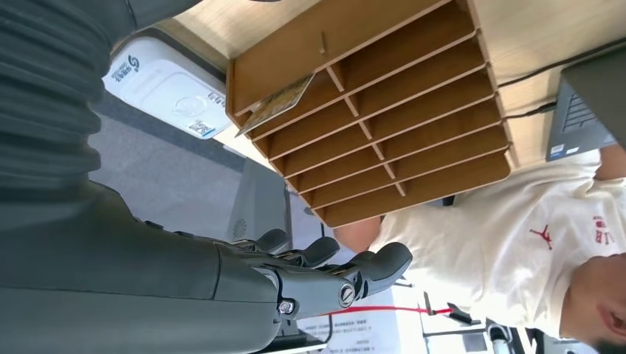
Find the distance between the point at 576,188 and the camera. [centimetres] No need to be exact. 59
